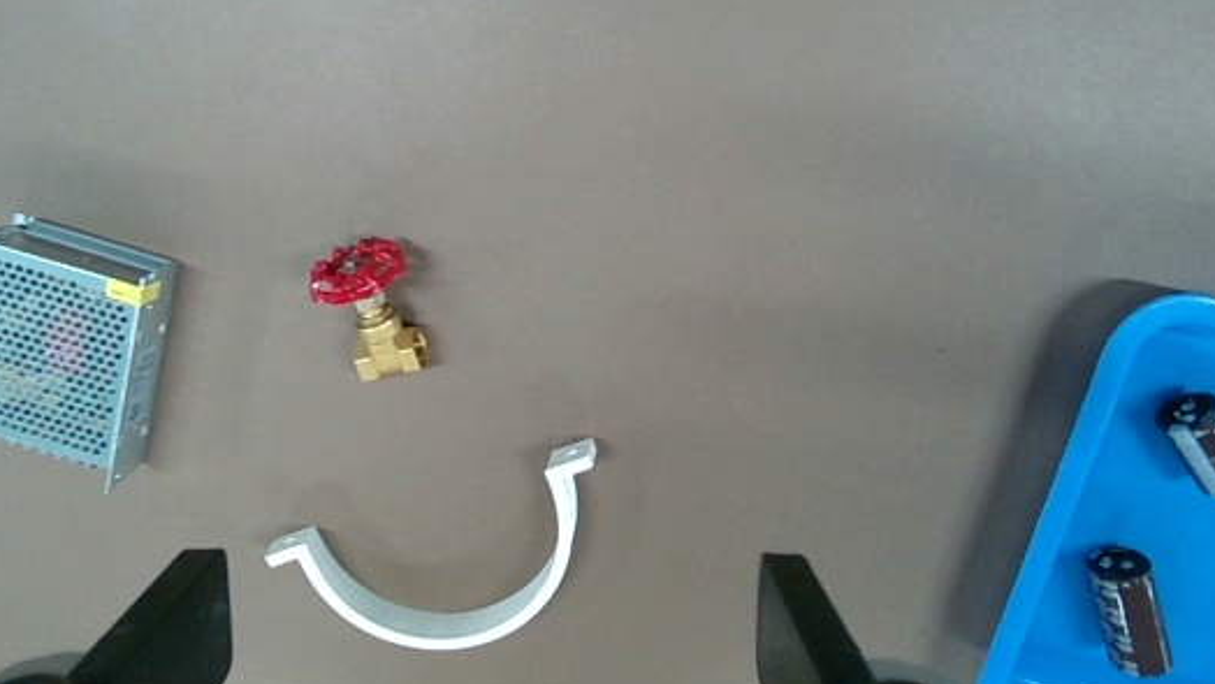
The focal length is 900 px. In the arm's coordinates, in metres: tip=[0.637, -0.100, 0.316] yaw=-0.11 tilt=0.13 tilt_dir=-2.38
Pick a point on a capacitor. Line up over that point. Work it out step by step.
Capacitor: at (1199, 425)
Going straight down, the gripper lands at: (580, 267)
Gap right in the image: about 0.304 m
Gap up in the image: about -0.074 m
Image right, in the arm's axes = (cos(yaw), sin(yaw)) = (cos(-0.11), sin(-0.11)) = (0.994, -0.110)
Image up, in the arm's axes = (-sin(yaw), cos(yaw)) = (0.110, 0.994)
Move = gap right * image right + gap up * image up = 0.304 * (0.994, -0.110) + (-0.074) * (0.110, 0.994) = (0.294, -0.107) m
Goal = tip + move = (0.637, -0.100) + (0.294, -0.107) = (0.931, -0.207) m
Length of the move = sqrt(0.294^2 + (-0.107)^2) = 0.313 m
Already lined up (within 0.02 m)? 0.313 >= 0.02, so no
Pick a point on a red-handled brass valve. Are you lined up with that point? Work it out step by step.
Red-handled brass valve: at (353, 277)
Going straight down, the gripper lands at: (580, 267)
Gap right in the image: about -0.111 m
Gap up in the image: about 0.003 m
Image right, in the arm's axes = (cos(yaw), sin(yaw)) = (cos(-0.11), sin(-0.11)) = (0.994, -0.110)
Image up, in the arm's axes = (-sin(yaw), cos(yaw)) = (0.110, 0.994)
Move = gap right * image right + gap up * image up = -0.111 * (0.994, -0.110) + 0.003 * (0.110, 0.994) = (-0.110, 0.015) m
Goal = tip + move = (0.637, -0.100) + (-0.110, 0.015) = (0.527, -0.085) m
Length of the move = sqrt((-0.110)^2 + 0.015^2) = 0.111 m
Lined up (within 0.02 m)? 0.111 >= 0.02, so no
